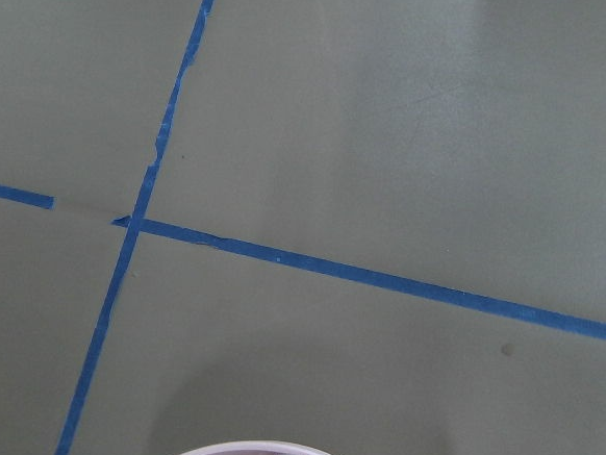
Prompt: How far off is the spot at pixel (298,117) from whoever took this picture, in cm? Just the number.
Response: 36.0

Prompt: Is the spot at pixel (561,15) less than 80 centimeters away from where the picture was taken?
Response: yes

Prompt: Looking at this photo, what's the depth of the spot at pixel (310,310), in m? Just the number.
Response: 0.329

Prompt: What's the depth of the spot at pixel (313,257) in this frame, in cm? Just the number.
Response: 33.6

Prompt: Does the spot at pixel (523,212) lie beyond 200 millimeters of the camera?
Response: yes

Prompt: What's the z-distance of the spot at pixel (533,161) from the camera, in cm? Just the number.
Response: 32.7

